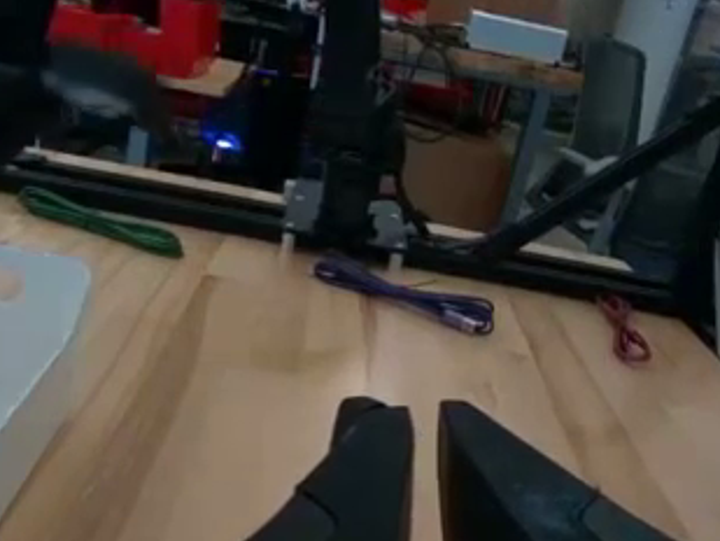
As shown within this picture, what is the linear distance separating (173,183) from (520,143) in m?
1.777

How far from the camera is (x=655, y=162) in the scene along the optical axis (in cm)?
74.4

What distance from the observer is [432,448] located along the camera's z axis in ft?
1.512

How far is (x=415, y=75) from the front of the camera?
8.343ft

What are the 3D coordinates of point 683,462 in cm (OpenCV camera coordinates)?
(22.1, 13.1, 50.4)

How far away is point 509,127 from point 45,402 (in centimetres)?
256.4

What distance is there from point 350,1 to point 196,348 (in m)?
0.325

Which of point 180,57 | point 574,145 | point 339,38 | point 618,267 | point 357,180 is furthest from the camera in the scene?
point 574,145

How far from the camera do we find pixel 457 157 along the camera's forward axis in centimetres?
241.1

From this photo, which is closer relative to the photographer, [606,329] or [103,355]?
[103,355]

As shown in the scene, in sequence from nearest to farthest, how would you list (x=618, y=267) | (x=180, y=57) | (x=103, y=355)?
1. (x=103, y=355)
2. (x=618, y=267)
3. (x=180, y=57)

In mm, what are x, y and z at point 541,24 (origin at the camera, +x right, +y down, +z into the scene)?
(599, -807, 2520)

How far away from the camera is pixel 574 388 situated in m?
0.583

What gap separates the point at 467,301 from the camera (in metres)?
0.682

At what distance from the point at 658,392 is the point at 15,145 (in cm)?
50.1

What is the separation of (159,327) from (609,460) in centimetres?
32.1

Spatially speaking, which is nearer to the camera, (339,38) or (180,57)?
(339,38)

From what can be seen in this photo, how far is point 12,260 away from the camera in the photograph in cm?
38.3

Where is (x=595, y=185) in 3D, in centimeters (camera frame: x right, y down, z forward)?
(23.5, -8.4, 75.5)

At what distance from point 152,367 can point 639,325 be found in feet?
1.621

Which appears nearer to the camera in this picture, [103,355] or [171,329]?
[103,355]

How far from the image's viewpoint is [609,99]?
9.886ft

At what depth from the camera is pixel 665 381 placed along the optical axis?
2.083 ft
